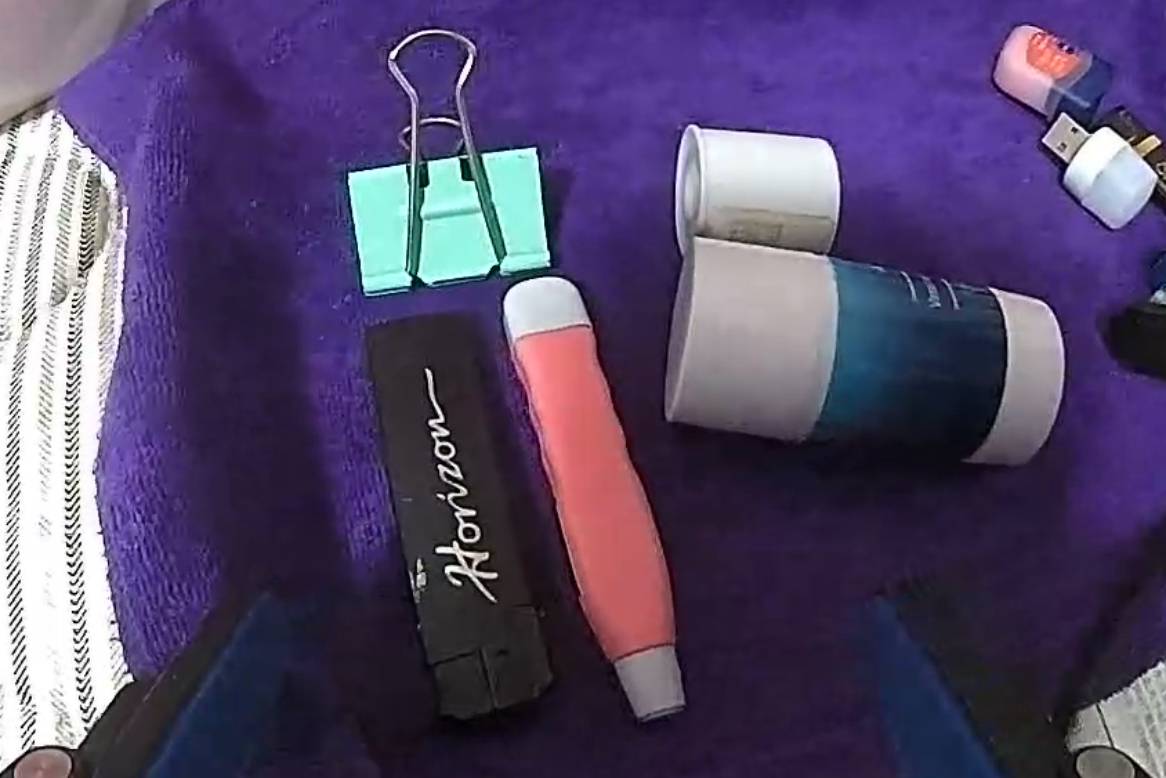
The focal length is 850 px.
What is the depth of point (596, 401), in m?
0.16
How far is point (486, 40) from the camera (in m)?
0.21
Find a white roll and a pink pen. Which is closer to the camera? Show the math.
White roll: at (743, 184), depth ~ 17.1 cm
Pink pen: at (605, 516), depth ~ 14.8 cm
Comparison: 14.8 < 17.1
Closer to the camera: pink pen
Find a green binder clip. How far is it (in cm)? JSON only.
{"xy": [430, 223], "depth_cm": 17.8}
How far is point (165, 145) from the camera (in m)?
0.16
